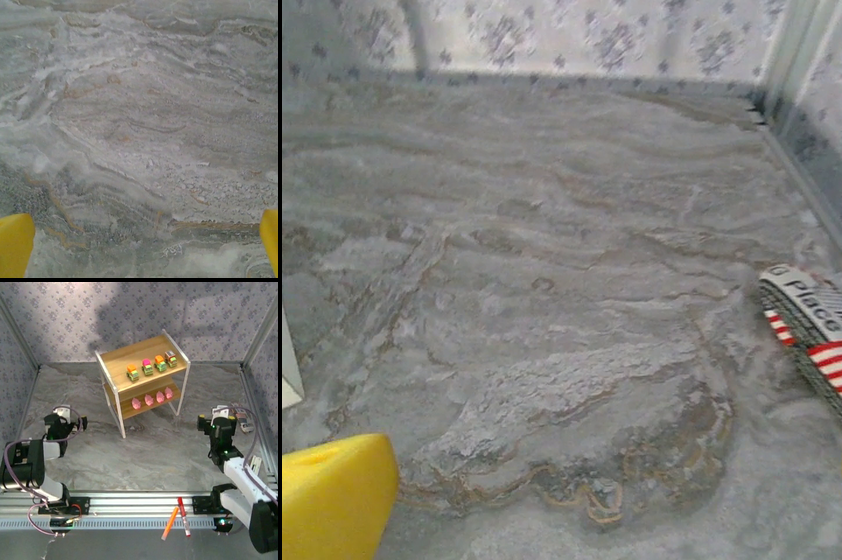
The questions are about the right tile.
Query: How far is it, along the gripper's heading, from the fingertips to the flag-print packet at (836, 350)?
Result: around 140 mm
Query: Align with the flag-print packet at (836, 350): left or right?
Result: right
